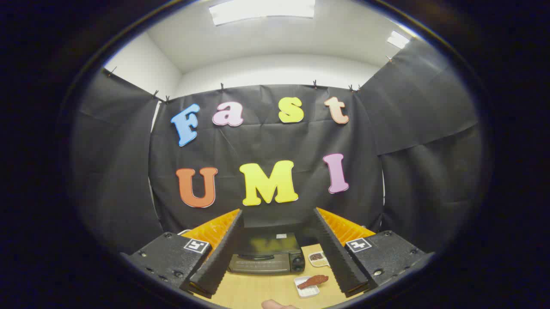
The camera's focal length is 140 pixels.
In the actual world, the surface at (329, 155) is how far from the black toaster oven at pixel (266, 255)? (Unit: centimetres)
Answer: Approx. 77.7 centimetres.
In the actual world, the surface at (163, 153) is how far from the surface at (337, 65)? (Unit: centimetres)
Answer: Approx. 226.3 centimetres.
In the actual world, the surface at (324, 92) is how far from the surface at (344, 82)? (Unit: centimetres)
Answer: Approx. 47.8 centimetres.
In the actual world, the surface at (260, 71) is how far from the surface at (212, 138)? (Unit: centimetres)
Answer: Approx. 112.7 centimetres.
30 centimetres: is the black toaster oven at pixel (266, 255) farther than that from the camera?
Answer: Yes.
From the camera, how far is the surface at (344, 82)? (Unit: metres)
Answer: Approx. 1.212 metres.
